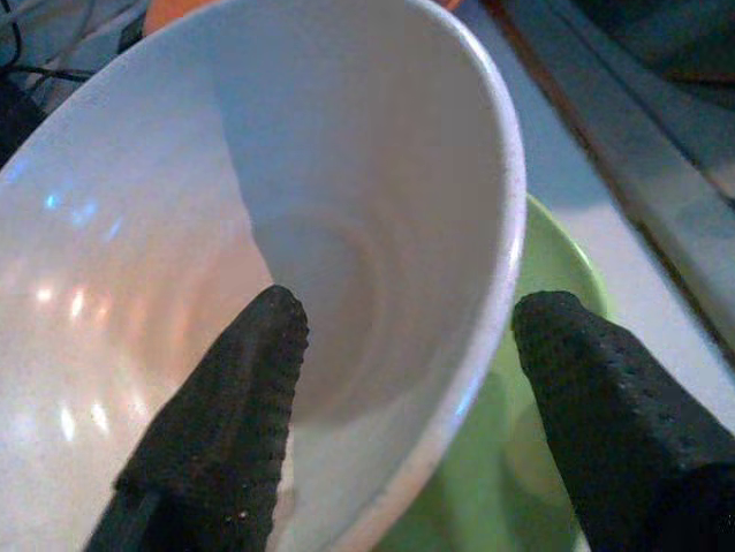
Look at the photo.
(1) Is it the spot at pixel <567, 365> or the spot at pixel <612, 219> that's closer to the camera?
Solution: the spot at pixel <567, 365>
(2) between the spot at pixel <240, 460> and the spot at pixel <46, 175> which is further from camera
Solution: the spot at pixel <46, 175>
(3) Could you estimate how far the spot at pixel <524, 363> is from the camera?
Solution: 0.096 m
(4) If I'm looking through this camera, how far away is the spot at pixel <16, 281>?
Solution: 0.141 m
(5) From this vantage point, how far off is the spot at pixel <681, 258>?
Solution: 0.134 m
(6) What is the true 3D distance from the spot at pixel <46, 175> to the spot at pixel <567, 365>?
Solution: 0.157 m
